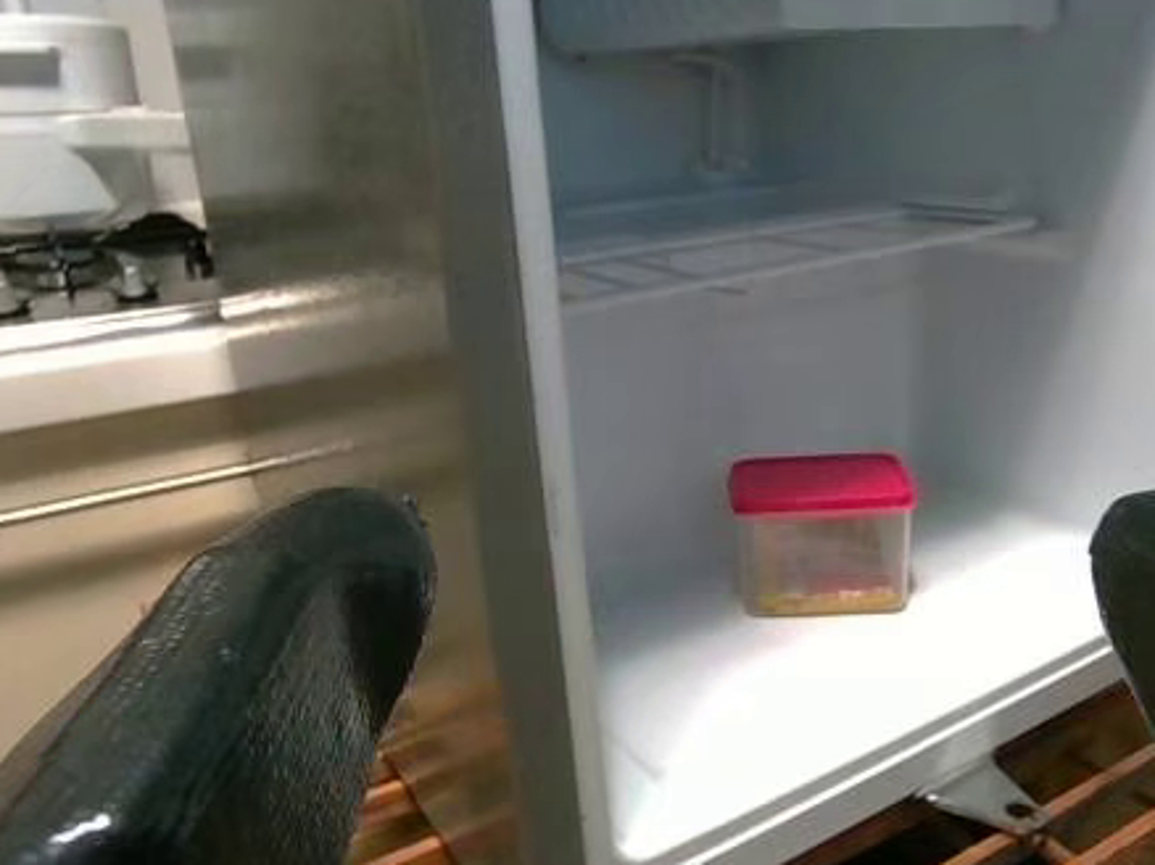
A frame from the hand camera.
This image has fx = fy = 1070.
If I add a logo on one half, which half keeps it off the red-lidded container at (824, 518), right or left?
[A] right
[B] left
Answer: [B] left
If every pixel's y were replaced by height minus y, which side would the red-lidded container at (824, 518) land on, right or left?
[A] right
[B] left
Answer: [A] right
